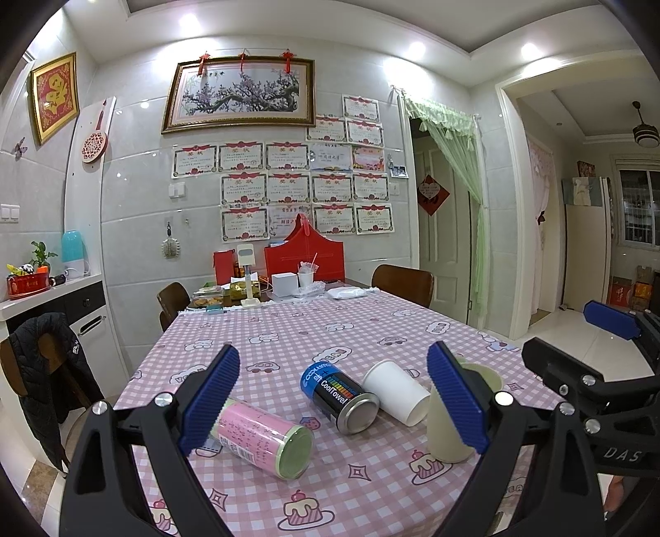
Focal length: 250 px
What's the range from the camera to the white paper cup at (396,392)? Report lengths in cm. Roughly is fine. Measured from the camera, the white paper cup at (396,392) is 30 centimeters away.
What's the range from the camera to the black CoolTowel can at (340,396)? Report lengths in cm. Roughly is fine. Measured from the camera, the black CoolTowel can at (340,396) is 29 centimeters away.
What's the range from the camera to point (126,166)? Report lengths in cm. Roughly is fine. Measured from the camera, point (126,166) is 105 centimeters away.
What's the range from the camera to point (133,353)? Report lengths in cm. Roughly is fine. Measured from the camera, point (133,353) is 122 centimeters away.
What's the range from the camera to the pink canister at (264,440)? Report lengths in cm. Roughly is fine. Measured from the camera, the pink canister at (264,440) is 21 centimeters away.
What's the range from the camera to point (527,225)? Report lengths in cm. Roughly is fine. Measured from the camera, point (527,225) is 173 centimeters away.
